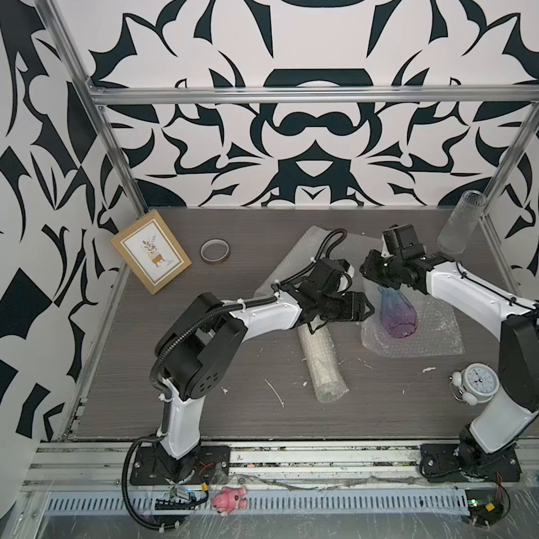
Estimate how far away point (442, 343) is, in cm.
92.3
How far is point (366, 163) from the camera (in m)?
1.131
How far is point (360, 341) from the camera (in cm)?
88.0
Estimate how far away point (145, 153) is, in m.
1.094
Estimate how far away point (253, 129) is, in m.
1.047
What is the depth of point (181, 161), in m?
1.123
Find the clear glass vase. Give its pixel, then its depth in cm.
(455, 233), 109.0 cm
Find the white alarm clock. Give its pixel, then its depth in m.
(477, 383), 0.826 m
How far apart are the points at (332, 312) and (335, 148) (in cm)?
53.6
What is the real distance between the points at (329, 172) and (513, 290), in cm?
66.5
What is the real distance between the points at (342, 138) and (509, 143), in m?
0.497
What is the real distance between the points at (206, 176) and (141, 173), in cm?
20.0
